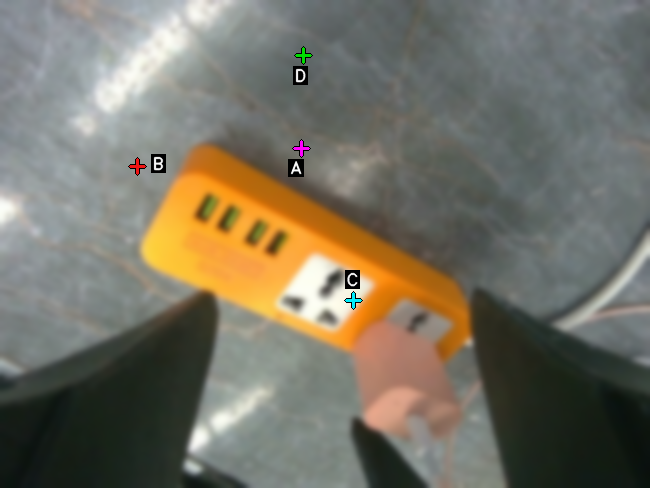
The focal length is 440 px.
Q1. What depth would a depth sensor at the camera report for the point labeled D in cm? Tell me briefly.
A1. 17.6 cm, roughly.

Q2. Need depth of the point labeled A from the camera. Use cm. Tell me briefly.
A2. About 19.5 cm.

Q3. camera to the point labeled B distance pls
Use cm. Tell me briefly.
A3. Close to 19.4 cm.

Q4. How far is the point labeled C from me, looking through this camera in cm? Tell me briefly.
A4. Maybe 20.2 cm.

